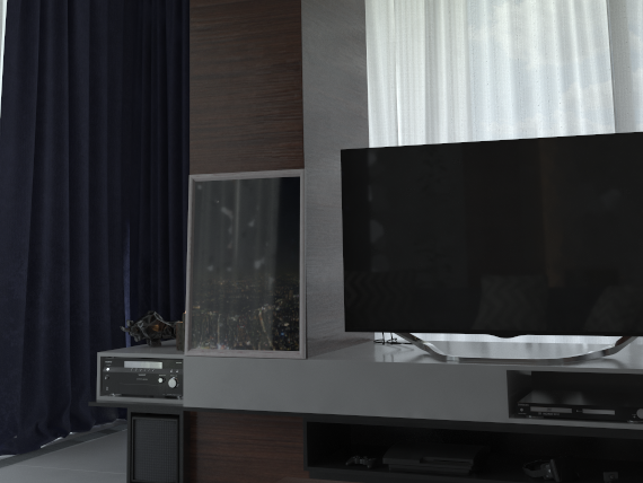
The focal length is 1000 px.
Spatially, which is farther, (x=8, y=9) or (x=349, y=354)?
(x=8, y=9)

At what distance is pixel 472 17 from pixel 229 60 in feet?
5.45

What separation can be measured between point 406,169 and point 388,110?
1.50 meters

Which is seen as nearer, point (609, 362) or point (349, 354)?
point (609, 362)

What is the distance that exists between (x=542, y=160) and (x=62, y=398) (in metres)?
2.79

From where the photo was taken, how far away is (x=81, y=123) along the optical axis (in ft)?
17.1

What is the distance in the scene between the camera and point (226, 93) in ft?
12.9

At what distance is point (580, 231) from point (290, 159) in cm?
110

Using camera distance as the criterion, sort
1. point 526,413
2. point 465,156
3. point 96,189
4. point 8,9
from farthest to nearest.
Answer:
point 96,189 > point 8,9 > point 465,156 > point 526,413

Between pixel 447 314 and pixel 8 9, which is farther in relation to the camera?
pixel 8 9

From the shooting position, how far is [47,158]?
4.98 metres

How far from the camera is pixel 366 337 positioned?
14.6 ft

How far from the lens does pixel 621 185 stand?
354cm

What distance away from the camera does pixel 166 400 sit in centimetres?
403

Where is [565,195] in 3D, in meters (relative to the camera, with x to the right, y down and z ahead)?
(0.87, -0.17, 3.61)

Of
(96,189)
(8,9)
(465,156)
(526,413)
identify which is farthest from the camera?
(96,189)

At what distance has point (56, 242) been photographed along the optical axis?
5.08m

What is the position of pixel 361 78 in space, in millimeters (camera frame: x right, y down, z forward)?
(183, -737, 4483)

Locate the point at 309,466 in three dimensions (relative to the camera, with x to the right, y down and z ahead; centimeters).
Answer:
(-4, 80, 375)

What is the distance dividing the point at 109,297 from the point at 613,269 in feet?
9.87

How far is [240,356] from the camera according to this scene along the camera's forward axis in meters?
3.85

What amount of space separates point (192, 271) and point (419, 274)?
2.90ft

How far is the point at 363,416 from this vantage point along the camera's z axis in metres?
3.67
